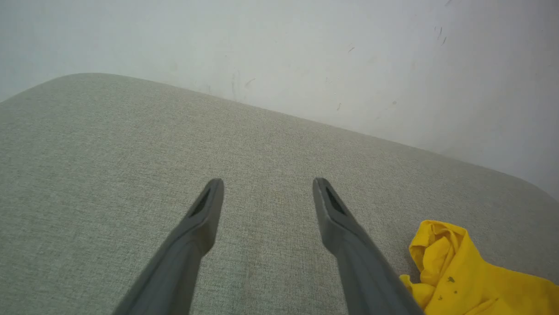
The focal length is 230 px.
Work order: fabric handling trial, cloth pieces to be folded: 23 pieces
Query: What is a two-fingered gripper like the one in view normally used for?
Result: It is used to grasp, hold and move objects.
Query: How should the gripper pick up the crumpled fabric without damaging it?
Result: Pinch a raised fold gently and lift slowly so it doesn't snag or tear.
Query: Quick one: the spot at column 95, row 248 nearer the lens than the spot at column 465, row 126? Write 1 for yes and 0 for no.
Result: 1
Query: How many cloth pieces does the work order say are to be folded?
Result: 23 pieces
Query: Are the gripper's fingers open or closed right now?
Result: They are open.
